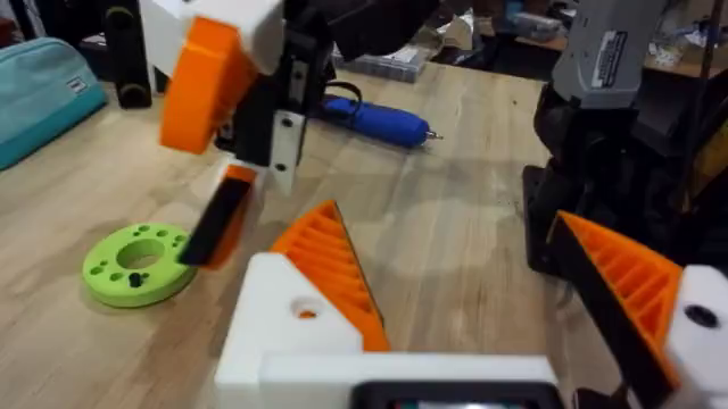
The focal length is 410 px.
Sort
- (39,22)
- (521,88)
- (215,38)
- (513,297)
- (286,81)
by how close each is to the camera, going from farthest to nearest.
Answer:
(39,22), (521,88), (513,297), (286,81), (215,38)

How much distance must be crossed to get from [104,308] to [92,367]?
54 millimetres

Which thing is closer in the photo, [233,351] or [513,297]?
[233,351]

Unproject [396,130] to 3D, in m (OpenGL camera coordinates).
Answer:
(0.049, 0.108, -0.566)

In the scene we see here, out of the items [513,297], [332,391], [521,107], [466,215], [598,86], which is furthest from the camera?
[521,107]

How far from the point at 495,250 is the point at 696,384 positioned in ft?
1.144

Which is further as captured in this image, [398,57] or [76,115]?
[398,57]

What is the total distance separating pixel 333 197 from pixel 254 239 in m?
0.110

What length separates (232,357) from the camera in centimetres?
9.5

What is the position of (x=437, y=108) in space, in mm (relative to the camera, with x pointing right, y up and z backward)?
(132, 172, -711)

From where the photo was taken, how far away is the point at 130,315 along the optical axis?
331 millimetres

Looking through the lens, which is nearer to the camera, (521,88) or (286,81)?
(286,81)

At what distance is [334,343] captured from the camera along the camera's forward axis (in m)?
0.099

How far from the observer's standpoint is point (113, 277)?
337 millimetres

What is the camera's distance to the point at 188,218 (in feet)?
1.410

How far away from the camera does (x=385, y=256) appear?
0.410 meters

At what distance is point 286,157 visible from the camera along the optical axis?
0.300m

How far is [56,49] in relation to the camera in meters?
0.552

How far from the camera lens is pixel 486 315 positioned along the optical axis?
362mm

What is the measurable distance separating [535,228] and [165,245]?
36.3 centimetres

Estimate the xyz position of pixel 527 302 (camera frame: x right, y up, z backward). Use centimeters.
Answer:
(15.2, -8.6, -37.8)

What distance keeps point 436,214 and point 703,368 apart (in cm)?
38.1

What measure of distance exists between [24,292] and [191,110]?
0.277 metres
